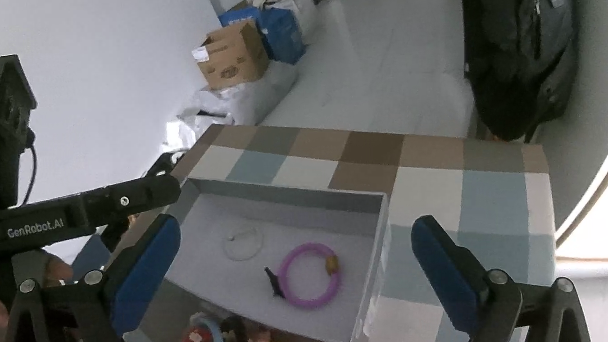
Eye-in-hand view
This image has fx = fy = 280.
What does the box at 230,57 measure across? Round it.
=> 29 centimeters
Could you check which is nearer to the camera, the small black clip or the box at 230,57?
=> the small black clip
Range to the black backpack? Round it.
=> 25 centimeters
